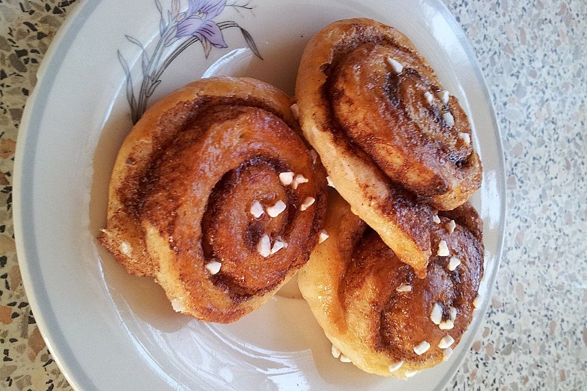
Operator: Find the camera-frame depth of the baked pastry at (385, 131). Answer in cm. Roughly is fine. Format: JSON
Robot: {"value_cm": 23}
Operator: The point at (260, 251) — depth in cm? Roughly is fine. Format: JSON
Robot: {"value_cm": 23}
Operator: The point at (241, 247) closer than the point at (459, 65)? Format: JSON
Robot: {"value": true}
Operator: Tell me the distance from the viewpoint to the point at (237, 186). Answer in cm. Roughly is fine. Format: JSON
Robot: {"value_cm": 22}
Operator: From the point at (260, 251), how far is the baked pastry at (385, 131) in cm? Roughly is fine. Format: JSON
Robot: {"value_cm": 6}
